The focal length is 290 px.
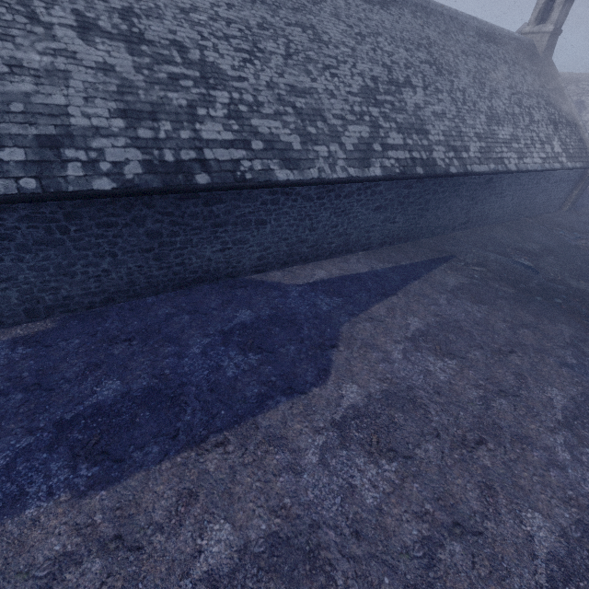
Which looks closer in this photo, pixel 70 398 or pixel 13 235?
pixel 70 398

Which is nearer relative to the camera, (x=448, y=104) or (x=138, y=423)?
(x=138, y=423)

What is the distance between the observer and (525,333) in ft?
27.4

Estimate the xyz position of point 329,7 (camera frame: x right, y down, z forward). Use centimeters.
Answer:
(128, -1067, 1096)

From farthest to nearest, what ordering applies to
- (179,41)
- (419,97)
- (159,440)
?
1. (419,97)
2. (179,41)
3. (159,440)

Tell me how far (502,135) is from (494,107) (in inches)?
63.4

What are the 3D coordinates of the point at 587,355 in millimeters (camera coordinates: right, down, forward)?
(7803, 1629, 7840)

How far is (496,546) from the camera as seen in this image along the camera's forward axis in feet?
13.7

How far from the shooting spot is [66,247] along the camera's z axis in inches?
247

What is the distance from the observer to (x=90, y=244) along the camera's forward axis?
6.49m

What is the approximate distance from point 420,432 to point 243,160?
732 cm

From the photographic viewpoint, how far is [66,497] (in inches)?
162

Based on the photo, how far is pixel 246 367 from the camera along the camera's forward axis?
6.30m

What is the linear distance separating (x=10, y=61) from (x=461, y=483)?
11.3m

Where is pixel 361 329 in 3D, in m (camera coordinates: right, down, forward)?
(1.76, 0.91, 7.75)

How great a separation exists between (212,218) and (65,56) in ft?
14.1

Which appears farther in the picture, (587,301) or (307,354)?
(587,301)

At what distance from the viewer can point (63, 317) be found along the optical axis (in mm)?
6949

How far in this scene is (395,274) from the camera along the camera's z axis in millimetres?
10359

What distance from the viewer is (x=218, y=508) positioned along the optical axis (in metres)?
4.19

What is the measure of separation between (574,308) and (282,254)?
981 cm

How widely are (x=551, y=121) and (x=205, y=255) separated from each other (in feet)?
72.7

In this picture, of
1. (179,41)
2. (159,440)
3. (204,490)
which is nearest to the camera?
(204,490)
